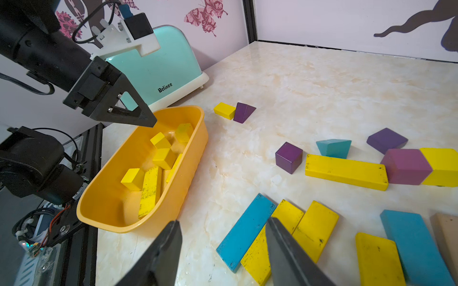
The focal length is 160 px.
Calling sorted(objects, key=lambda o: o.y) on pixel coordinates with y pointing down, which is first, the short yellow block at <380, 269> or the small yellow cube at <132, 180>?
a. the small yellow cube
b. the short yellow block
a
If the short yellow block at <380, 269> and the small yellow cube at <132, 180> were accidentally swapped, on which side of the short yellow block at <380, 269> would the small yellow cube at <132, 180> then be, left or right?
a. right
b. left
a
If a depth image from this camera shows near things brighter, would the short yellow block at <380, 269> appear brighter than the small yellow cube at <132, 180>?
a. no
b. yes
b
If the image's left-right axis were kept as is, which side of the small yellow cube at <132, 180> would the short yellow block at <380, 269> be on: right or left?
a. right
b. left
a
